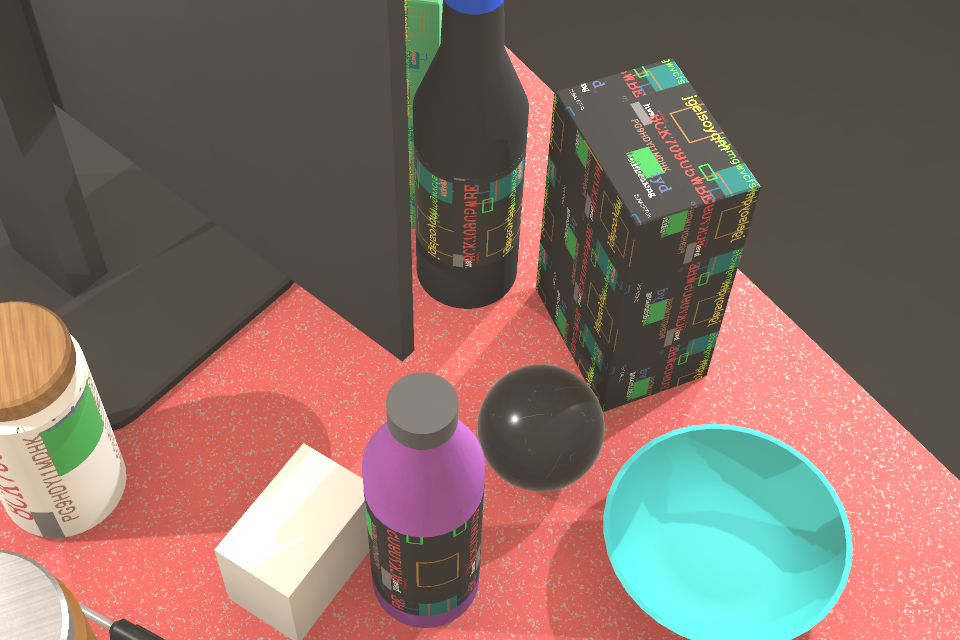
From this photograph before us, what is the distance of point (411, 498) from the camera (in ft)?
1.952

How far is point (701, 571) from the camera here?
28.14 inches

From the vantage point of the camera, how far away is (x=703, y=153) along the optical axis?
0.664 metres

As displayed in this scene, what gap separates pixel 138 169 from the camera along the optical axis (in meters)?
0.854

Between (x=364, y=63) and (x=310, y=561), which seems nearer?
(x=364, y=63)

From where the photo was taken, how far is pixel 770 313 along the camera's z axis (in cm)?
81.5

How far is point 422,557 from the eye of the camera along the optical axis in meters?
0.631

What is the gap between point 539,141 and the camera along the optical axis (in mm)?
889

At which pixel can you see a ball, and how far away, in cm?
(541,428), 69.4 cm

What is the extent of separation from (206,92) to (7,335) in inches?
6.22

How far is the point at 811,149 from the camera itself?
2.111m

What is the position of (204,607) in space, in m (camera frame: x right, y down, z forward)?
(-0.139, 0.145, 0.701)

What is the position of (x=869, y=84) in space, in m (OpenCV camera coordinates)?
(0.615, -0.372, 2.193)

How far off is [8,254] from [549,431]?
346 mm

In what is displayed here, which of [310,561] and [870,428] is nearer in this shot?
[310,561]

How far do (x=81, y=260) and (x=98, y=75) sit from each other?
0.567 feet

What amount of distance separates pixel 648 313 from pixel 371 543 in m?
0.182

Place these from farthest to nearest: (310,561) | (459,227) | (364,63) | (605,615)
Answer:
1. (459,227)
2. (605,615)
3. (310,561)
4. (364,63)

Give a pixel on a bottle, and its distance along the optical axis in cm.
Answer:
(424, 504), 59.6 cm
